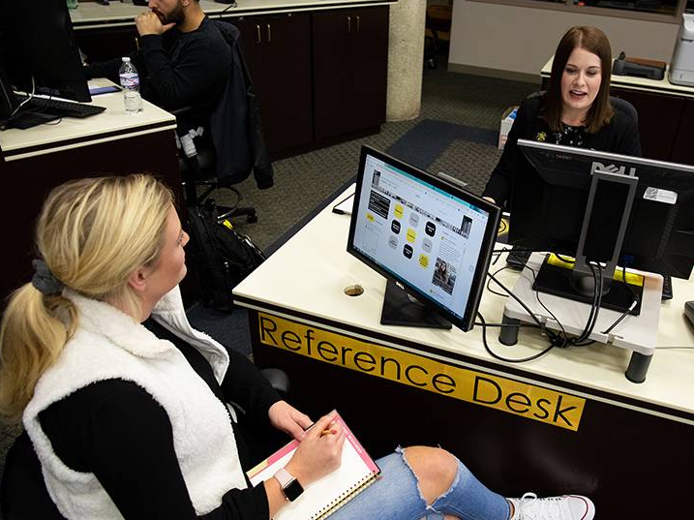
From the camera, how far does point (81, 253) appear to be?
95 cm

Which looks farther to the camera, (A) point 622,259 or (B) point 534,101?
(B) point 534,101

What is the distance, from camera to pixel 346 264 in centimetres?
175

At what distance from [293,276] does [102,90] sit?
65.9 inches

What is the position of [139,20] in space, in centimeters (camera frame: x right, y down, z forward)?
(-91, -105, 271)

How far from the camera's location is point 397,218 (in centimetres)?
147

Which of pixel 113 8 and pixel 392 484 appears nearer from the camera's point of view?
pixel 392 484

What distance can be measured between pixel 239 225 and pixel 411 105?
2.24 m

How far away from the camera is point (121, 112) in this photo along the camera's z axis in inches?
99.2

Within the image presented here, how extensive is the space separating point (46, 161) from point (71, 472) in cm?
165

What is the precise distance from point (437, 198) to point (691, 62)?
294 cm

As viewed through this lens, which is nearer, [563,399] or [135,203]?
[135,203]

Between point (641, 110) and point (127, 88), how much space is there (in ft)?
9.59

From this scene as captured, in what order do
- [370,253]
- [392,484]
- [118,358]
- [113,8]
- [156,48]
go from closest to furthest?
1. [118,358]
2. [392,484]
3. [370,253]
4. [156,48]
5. [113,8]

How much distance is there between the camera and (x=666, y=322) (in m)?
1.52

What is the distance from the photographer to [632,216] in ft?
4.45

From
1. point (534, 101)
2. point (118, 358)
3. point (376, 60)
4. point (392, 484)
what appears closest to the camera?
point (118, 358)

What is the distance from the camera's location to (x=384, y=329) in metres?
1.49

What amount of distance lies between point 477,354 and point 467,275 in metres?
0.21

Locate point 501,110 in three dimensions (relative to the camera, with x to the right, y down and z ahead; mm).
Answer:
(1368, -1316, 5355)

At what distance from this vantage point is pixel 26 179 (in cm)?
222

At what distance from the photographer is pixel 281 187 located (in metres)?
3.84

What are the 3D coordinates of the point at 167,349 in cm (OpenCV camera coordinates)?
(-30, 15, 104)
